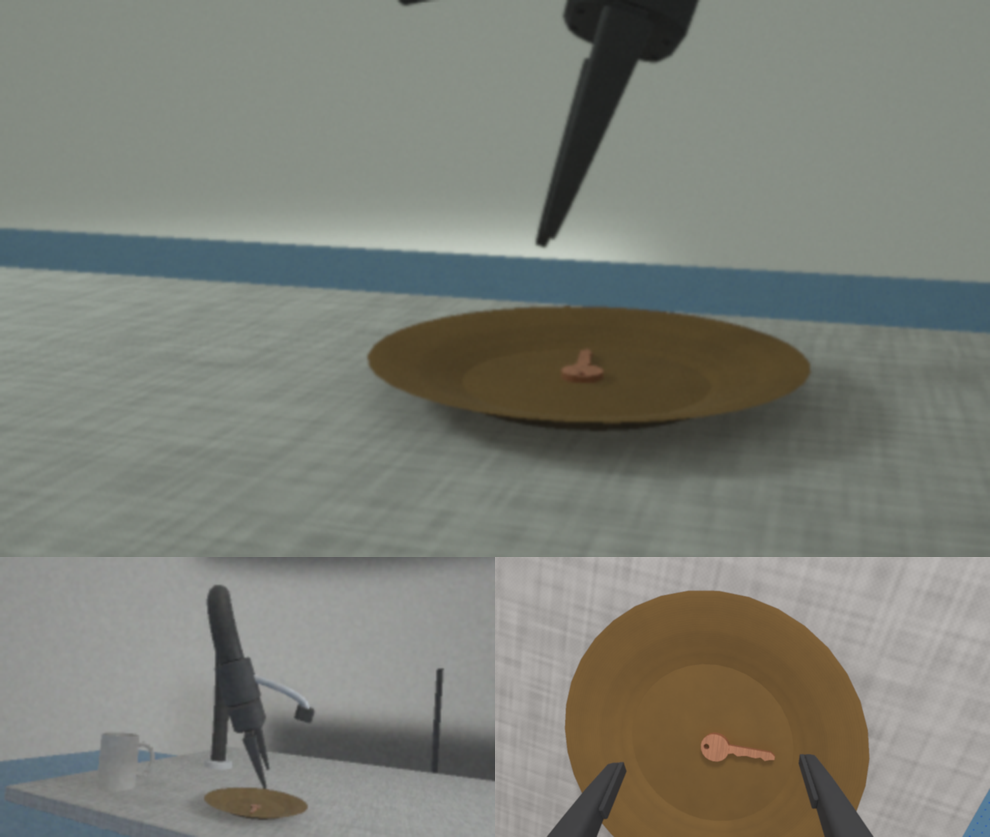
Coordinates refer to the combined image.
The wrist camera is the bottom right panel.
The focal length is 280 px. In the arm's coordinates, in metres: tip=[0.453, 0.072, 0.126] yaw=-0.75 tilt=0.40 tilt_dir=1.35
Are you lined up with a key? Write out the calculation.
Key: pixel (725, 748)
Where the gripper would land: (738, 721)
Gap right in the image ≈ -0.008 m
Gap up in the image ≈ -0.017 m
Image right, in the arm's axes = (cos(yaw), sin(yaw)) = (cos(-0.75), sin(-0.75)) = (0.732, -0.682)
Image up, in the arm's axes = (-sin(yaw), cos(yaw)) = (0.682, 0.732)
Move = gap right * image right + gap up * image up = -0.008 * (0.732, -0.682) + (-0.017) * (0.682, 0.732) = (-0.017, -0.007) m
Goal = tip + move = (0.453, 0.072) + (-0.017, -0.007) = (0.436, 0.065) m
Length of the move = sqrt((-0.017)^2 + (-0.007)^2) = 0.018 m
Lined up (within 0.02 m)? 0.018 < 0.02, so yes
